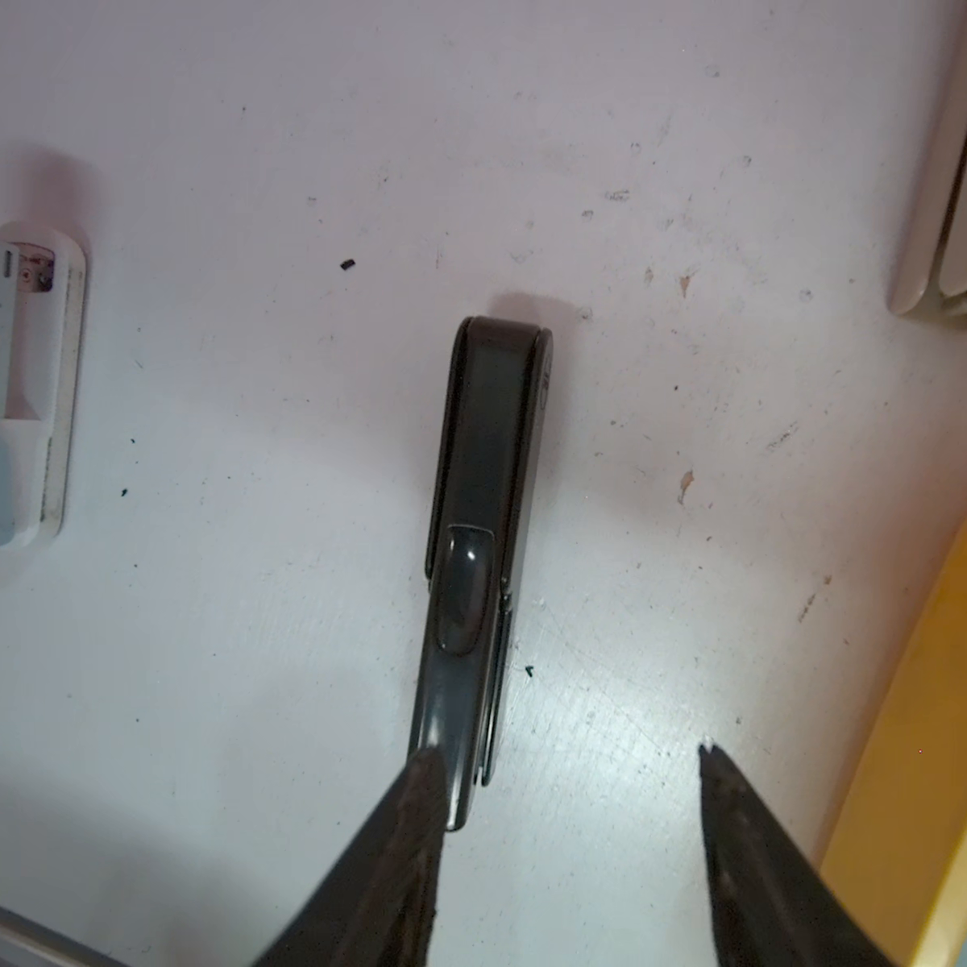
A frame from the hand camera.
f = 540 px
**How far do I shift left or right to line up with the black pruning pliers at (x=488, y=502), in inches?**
Just about 0.8 in left.

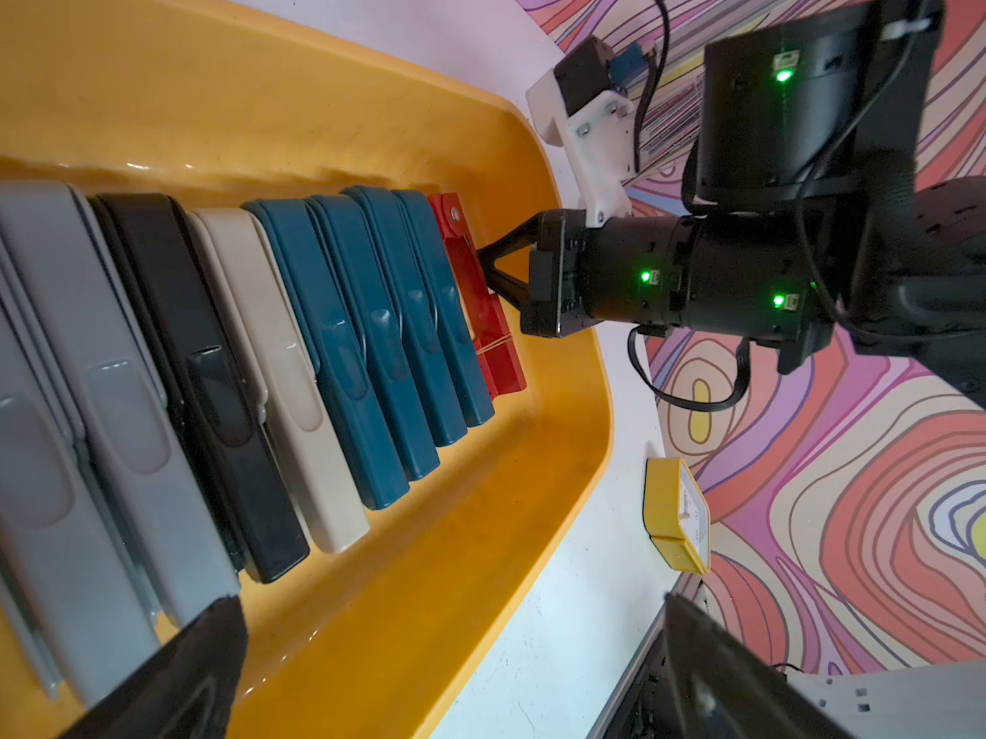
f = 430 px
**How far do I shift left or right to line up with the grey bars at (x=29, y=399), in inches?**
Just about 4.6 in left.

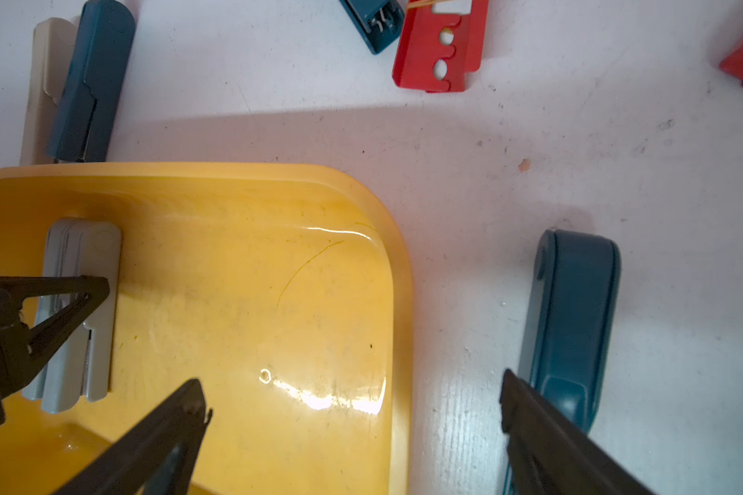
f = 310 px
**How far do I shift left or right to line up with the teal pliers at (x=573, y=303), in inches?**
Just about 3.6 in right.

